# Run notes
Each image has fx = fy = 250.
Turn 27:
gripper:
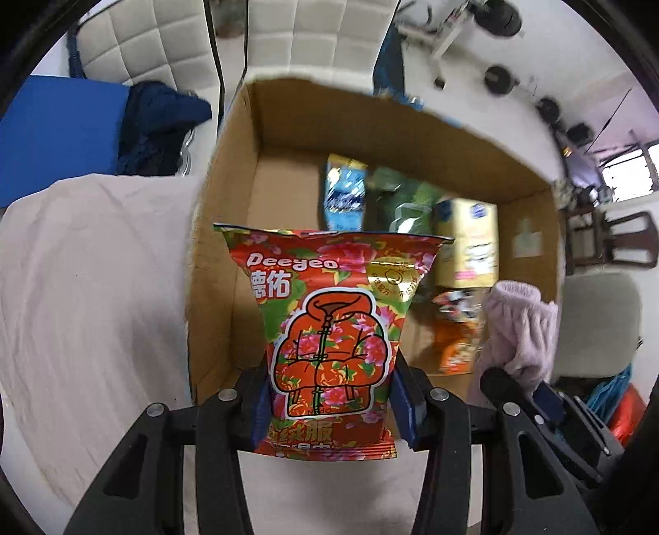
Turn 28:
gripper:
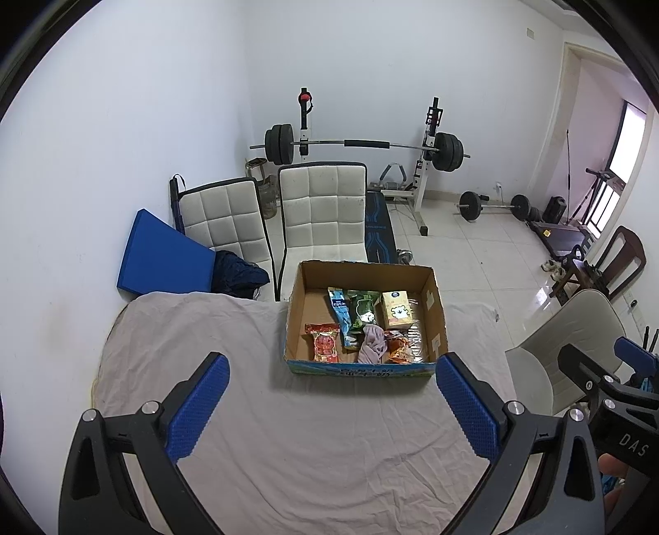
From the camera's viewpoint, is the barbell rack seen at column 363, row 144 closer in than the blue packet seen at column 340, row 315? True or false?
false

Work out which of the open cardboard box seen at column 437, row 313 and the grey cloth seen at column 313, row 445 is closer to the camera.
the grey cloth

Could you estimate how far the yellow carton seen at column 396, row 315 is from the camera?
around 56.8 centimetres

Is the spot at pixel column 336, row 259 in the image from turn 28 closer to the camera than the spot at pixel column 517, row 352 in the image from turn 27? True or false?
false

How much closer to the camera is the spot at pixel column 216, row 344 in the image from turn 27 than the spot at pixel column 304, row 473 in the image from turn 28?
19.3 centimetres

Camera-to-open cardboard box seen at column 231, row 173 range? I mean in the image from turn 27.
around 16.3 centimetres

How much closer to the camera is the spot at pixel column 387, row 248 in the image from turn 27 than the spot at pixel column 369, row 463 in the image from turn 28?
29.5 centimetres

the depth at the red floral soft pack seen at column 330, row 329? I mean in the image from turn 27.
around 9.1 centimetres

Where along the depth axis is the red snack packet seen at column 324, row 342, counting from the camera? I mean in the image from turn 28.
around 54.4 centimetres

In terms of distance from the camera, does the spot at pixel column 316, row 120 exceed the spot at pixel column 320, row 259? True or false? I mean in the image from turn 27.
true

